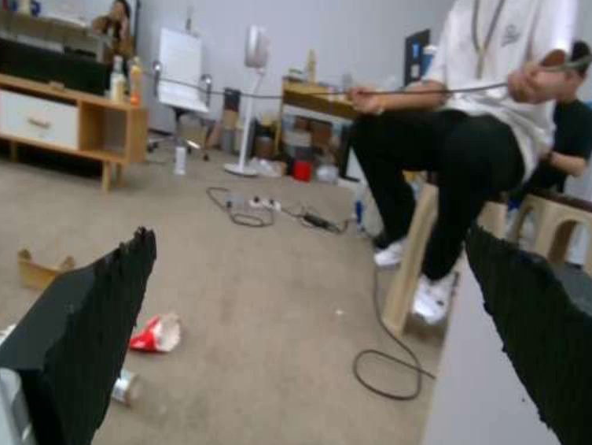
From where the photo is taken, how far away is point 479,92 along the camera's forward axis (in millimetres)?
1373

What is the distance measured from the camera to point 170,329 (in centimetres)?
103.9

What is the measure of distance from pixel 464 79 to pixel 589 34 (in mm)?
2789

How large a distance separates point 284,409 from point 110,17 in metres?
4.337

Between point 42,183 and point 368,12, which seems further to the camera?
point 368,12

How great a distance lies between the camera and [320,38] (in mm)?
5015

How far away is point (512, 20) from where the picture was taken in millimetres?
1318

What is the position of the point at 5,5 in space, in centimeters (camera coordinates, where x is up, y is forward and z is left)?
(138.3, 323.1, 248.2)

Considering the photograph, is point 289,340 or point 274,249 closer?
point 289,340

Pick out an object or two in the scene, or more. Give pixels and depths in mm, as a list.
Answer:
- cup (158, 333): 1007 mm

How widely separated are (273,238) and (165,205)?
671 millimetres

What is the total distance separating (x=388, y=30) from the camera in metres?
5.043

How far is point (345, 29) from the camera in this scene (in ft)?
16.447

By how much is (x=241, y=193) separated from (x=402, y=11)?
331.1 cm

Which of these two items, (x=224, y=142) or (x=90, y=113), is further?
(x=224, y=142)

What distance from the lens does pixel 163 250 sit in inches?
64.34

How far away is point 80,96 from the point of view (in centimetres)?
214.0

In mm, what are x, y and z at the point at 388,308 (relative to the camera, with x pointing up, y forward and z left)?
(-243, 1445, -349)
